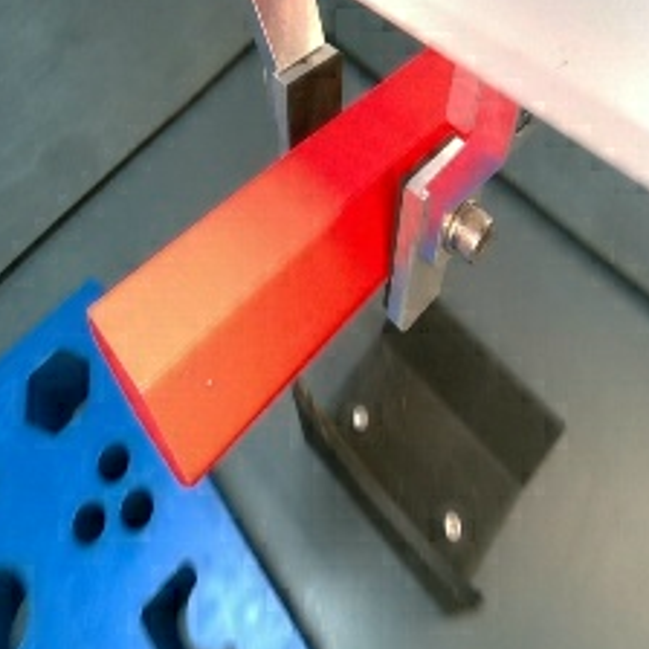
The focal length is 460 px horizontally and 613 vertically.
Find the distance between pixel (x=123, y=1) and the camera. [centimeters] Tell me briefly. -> The distance from the camera to pixel (x=123, y=1) is 37.9cm.
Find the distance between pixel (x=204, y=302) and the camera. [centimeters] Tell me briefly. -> The distance from the camera to pixel (x=204, y=302) is 10.3cm.
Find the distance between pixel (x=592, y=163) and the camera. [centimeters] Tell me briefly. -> The distance from the camera to pixel (x=592, y=163) is 32.8cm.
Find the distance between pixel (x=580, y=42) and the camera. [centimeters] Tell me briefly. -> The distance from the camera to pixel (x=580, y=42) is 6.3cm.
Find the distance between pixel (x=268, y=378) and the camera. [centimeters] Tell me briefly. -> The distance from the camera to pixel (x=268, y=378) is 11.7cm.
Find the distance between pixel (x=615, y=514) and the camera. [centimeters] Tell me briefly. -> The distance from the camera to pixel (x=615, y=514) is 27.6cm.
